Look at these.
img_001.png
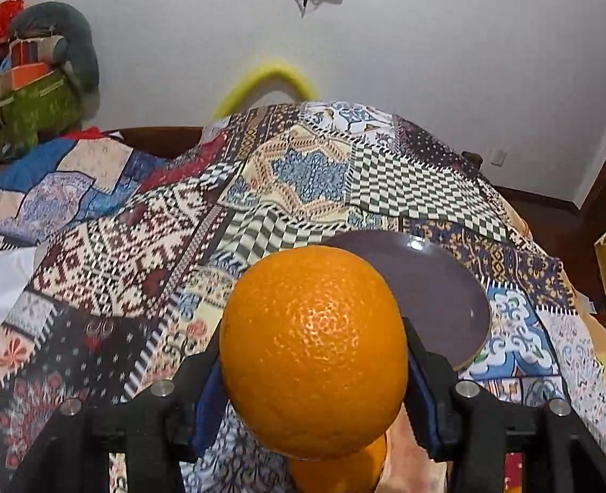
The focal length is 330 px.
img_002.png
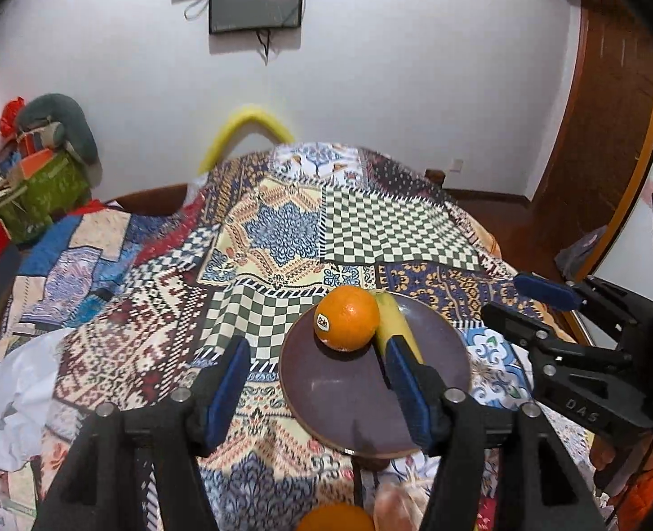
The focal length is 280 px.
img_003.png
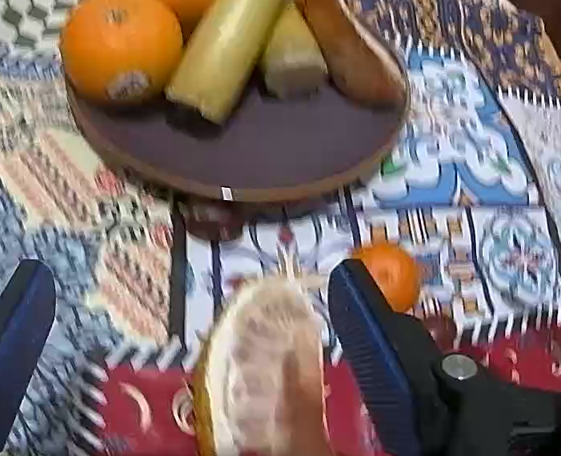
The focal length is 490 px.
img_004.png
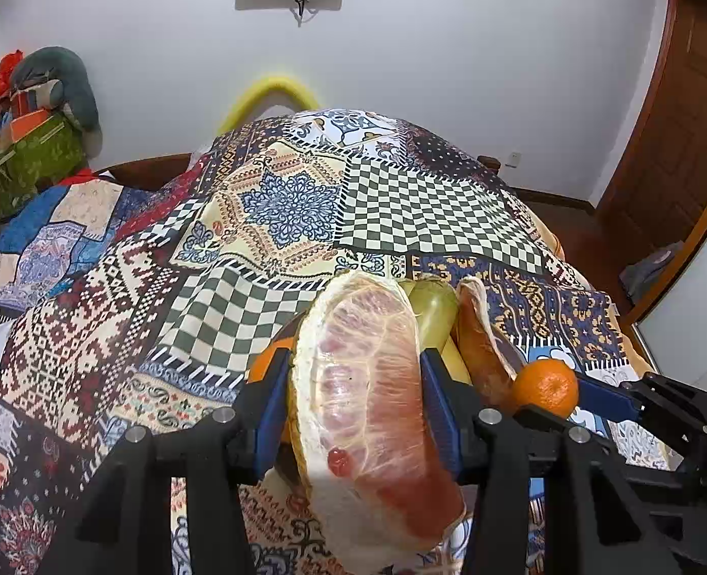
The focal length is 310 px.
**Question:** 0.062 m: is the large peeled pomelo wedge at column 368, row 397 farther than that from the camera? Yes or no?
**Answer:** yes

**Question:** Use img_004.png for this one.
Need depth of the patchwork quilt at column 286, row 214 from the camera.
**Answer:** The camera is separated from the patchwork quilt at column 286, row 214 by 0.352 m.

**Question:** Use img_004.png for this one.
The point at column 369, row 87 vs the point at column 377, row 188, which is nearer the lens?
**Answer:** When the point at column 369, row 87 and the point at column 377, row 188 are compared by distance to the camera, the closer is the point at column 377, row 188.

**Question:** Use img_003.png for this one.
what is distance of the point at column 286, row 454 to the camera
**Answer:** The camera is separated from the point at column 286, row 454 by 0.164 m.

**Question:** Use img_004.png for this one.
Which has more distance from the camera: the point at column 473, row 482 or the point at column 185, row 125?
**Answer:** Of the point at column 185, row 125 and the point at column 473, row 482, the one sitting further away is the point at column 185, row 125.

